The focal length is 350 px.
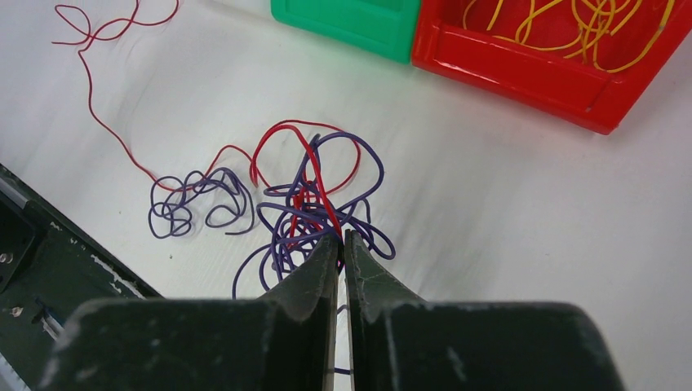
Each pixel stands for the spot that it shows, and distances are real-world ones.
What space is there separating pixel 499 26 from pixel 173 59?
0.289 metres

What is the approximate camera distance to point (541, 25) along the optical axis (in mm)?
220

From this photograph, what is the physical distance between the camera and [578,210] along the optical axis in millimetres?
200

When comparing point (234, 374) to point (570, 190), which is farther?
point (570, 190)

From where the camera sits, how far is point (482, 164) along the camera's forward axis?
0.224 metres

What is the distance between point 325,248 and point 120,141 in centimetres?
30.1

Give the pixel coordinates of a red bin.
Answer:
(522,73)

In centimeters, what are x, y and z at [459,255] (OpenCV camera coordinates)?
(7.0, 3.6, 21.5)

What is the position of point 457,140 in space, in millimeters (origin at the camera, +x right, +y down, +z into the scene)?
(75, -37, 233)

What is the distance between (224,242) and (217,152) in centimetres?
7.7

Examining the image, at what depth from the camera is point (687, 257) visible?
0.592 feet

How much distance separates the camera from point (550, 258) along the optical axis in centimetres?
19.9

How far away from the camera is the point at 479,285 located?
0.680ft

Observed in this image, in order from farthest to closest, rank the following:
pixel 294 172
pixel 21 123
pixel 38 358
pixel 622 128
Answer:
pixel 21 123 → pixel 38 358 → pixel 294 172 → pixel 622 128

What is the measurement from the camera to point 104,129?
1.132ft

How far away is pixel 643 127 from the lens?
0.658 ft

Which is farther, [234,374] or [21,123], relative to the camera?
[21,123]

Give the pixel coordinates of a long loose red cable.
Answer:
(121, 142)

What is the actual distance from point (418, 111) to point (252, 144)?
13.2 cm
